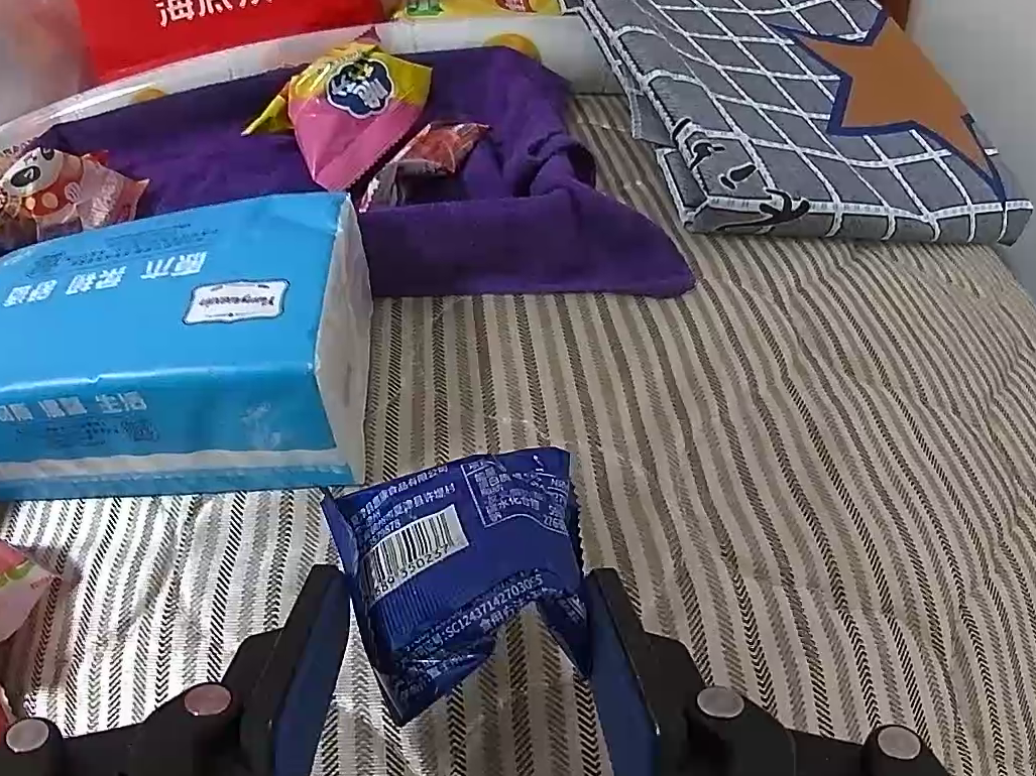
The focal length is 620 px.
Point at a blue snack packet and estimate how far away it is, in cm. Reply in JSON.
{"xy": [463, 557], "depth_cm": 10.7}
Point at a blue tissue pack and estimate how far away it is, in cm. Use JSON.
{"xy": [167, 344], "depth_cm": 14.7}
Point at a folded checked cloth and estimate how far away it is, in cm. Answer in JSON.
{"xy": [765, 95], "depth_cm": 29.3}
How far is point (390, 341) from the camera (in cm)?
22.5
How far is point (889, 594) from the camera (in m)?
0.151
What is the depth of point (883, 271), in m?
0.249
